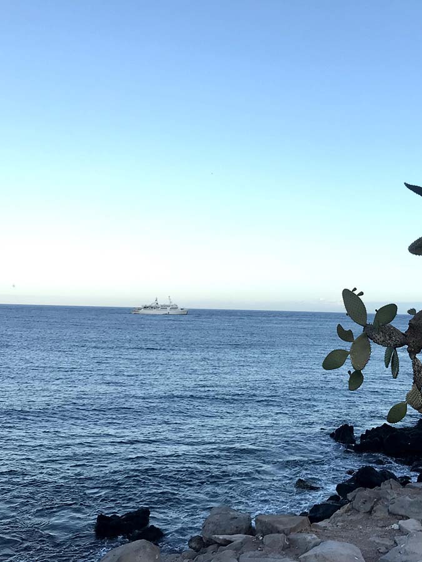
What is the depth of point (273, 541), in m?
6.680
